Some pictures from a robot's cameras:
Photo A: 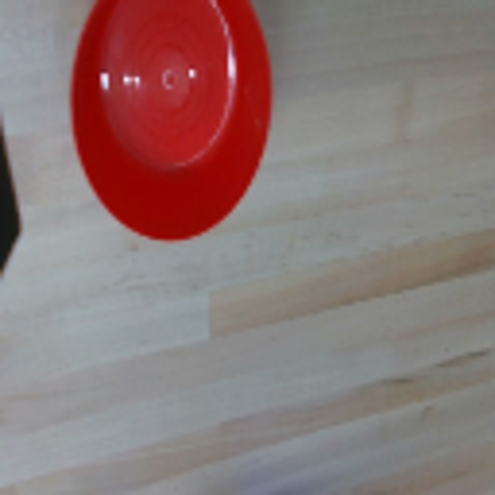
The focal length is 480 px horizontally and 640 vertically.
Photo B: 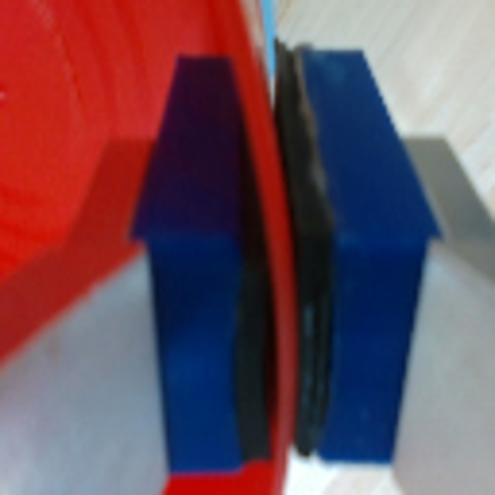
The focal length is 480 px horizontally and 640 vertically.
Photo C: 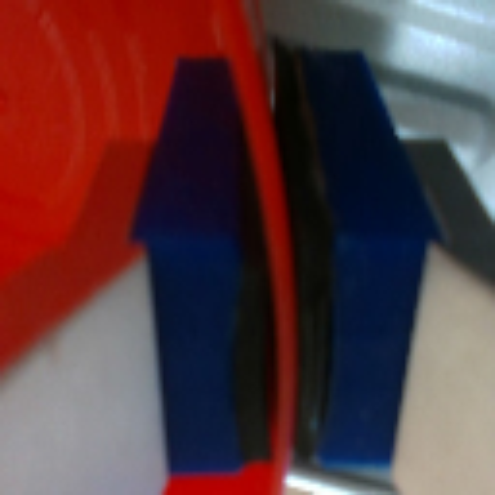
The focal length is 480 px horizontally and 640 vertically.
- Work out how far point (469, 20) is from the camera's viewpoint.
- 21 cm
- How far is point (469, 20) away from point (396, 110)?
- 4 cm
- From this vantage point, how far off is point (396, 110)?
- 22 cm
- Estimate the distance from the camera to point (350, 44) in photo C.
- 21 cm
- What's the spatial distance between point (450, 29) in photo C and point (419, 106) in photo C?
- 3 cm
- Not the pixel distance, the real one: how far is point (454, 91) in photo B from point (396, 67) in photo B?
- 4 cm
